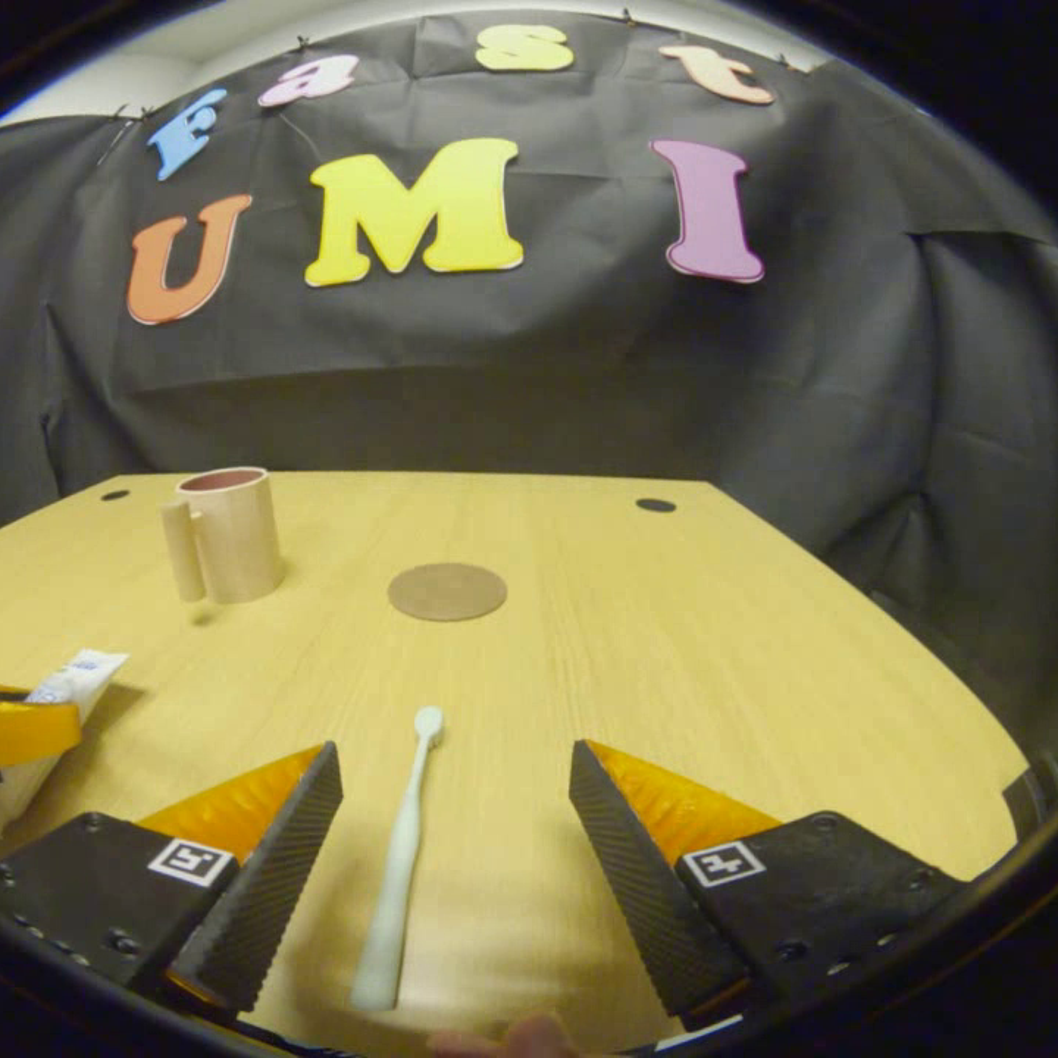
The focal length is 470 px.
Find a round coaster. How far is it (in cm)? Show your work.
Location: (451, 589)
Edge pixels: (388, 592), (506, 592)
Span in pixels = 506 - 388 = 118 px
True span ≈ 9.4 cm
Depth = focal length * true span / span in pixels = 470 * 9.4 / 118 = 37.4 cm
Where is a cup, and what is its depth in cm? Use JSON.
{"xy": [216, 516], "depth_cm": 31.4}
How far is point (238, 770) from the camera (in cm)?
19.0
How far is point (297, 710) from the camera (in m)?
0.239
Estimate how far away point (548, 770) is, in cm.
20.2
